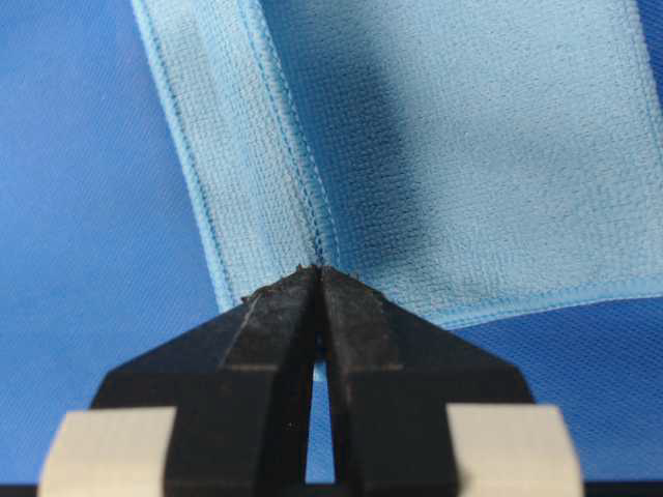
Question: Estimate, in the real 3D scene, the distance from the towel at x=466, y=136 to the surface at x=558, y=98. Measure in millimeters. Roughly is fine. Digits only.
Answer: 26

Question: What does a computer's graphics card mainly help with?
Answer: Drawing images on the screen

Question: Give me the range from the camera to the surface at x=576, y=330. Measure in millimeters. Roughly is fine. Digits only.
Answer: 182

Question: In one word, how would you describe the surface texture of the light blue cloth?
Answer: Fuzzy

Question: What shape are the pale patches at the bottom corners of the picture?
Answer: Roughly rectangular blocks

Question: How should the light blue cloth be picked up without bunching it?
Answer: Pinch it gently by an edge and lift slowly so it hangs freely.

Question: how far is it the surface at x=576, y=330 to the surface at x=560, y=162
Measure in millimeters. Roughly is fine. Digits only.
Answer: 46

